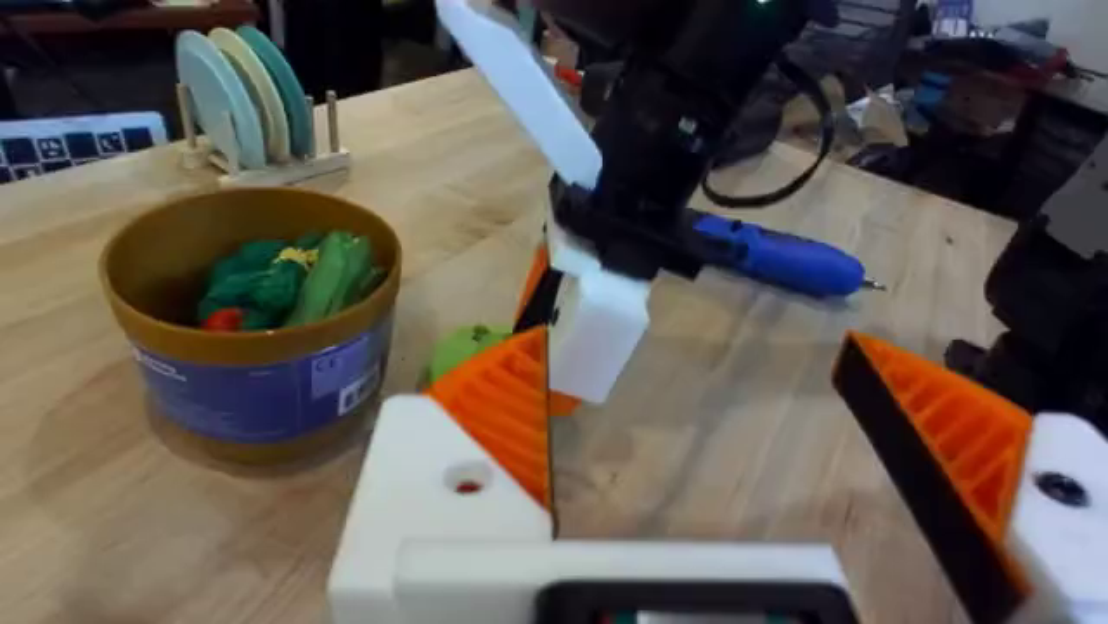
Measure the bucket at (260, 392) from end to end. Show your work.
Actual size: about 15.6 cm
Edge pixels: (251, 189), (251, 463)
Size in the image = 463 - 189 = 274 px
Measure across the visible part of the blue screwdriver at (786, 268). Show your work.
Actual size: about 4.7 cm
Edge pixels: (781, 287), (796, 235)
Size in the image = sqrt((796 - 781)^2 + (287 - 235)^2) = 54 px
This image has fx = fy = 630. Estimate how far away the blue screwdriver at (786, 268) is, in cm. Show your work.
Depth = focal length * actual size / size in the image = 630 * 4.7 / 54 = 54.8 cm
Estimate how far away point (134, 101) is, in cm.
134.6
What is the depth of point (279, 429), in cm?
30.5
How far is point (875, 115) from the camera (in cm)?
150.0
